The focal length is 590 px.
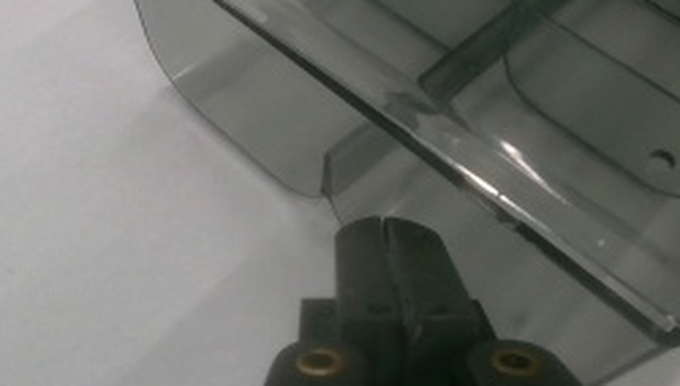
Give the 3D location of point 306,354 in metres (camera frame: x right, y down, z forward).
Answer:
(-0.004, 0.020, 0.072)

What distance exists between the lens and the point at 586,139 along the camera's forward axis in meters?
0.150

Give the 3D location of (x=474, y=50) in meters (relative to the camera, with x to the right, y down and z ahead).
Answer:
(0.036, -0.038, 0.163)

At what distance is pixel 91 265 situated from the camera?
126 mm

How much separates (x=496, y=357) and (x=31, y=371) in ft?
0.301

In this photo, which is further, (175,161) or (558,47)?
(558,47)

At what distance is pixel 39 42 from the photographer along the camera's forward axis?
16.0 centimetres

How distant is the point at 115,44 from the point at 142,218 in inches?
2.21

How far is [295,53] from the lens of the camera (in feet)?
0.323

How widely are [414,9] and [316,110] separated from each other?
8.2 centimetres

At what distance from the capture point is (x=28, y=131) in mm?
144

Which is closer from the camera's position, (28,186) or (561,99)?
(28,186)

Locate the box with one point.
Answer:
[510,110]

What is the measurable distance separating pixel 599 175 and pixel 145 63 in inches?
4.69

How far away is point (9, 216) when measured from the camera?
5.15 inches

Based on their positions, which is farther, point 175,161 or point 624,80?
point 624,80

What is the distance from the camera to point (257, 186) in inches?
5.47

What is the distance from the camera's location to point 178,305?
0.400 ft
